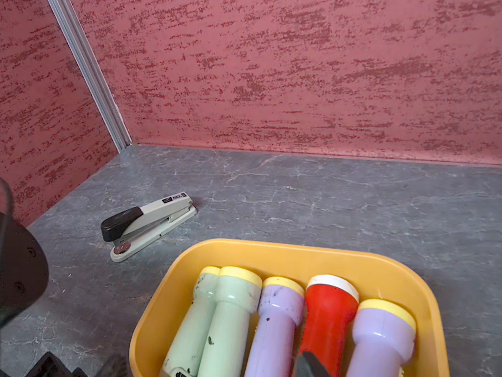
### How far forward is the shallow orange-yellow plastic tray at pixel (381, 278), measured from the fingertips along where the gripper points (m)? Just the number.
0.161

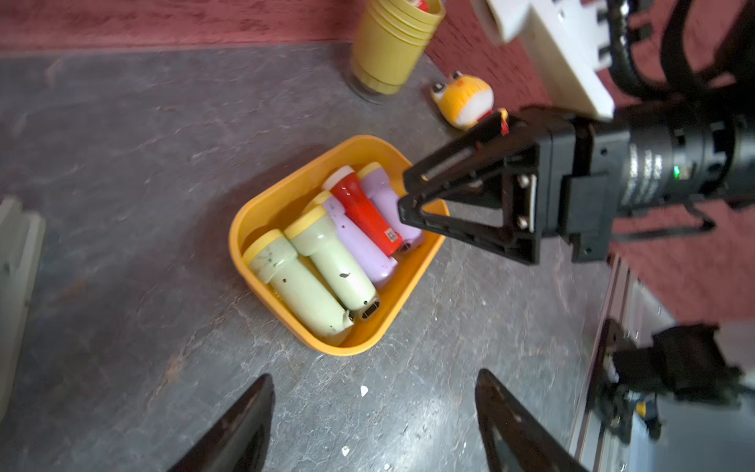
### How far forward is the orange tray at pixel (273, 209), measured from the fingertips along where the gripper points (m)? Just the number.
0.190

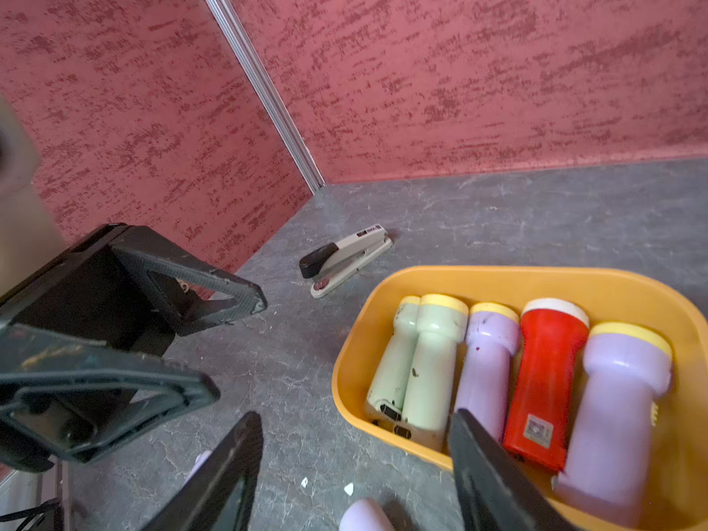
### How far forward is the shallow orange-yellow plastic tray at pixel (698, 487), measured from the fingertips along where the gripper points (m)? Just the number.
0.030

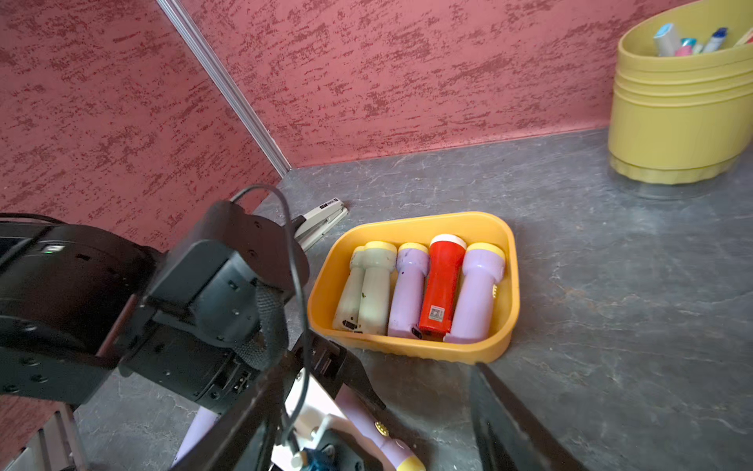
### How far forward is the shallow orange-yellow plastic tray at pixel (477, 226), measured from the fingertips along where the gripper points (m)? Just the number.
0.237

